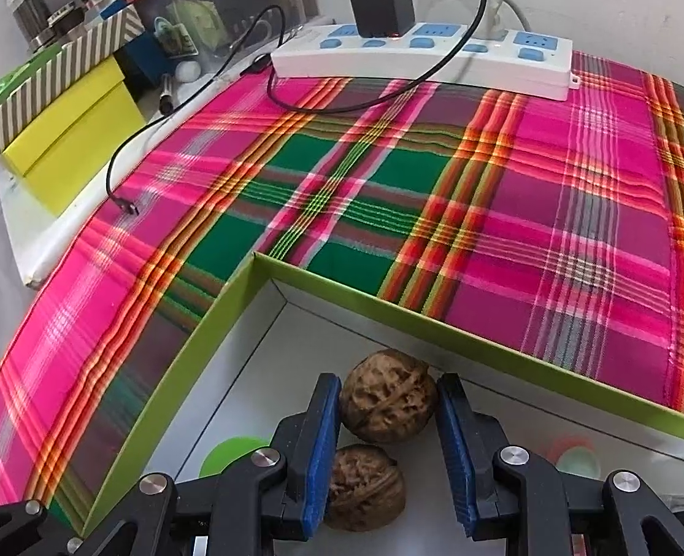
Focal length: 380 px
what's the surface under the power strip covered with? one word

Cloth

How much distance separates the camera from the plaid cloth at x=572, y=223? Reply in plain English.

From the lens, the plaid cloth at x=572, y=223 is about 15.2 centimeters away.

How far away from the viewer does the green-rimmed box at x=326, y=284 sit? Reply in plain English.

Relative to the camera, the green-rimmed box at x=326, y=284 sits at a depth of 12.3 centimeters.

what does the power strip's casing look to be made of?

White plastic

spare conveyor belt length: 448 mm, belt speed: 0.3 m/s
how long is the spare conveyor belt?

The spare conveyor belt is 448 mm long.

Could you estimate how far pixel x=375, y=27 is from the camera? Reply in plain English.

The distance from the camera to pixel x=375, y=27 is 25.5 centimeters.

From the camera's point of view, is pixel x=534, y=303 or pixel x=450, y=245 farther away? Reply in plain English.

For pixel x=450, y=245 versus pixel x=534, y=303, the deeper object is pixel x=450, y=245.

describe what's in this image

A gripper with blue-lined fingers is around a walnut, with another walnut below it, in a green-edged box on a bright plaid cloth with a white power strip behind.

